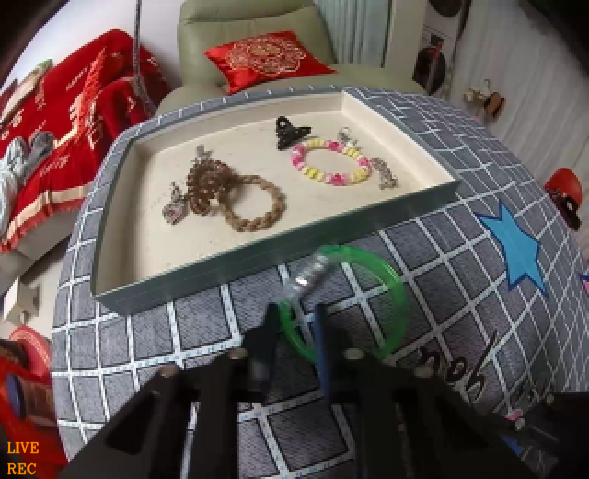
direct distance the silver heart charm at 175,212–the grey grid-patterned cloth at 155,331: 9.4 cm
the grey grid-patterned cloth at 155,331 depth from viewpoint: 12.0 cm
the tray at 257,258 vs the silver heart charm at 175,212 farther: the silver heart charm
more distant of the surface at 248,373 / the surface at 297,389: the surface at 297,389
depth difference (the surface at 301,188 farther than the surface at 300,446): 9.3 cm
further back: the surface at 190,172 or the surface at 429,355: the surface at 190,172
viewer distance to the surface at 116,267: 13.1 cm
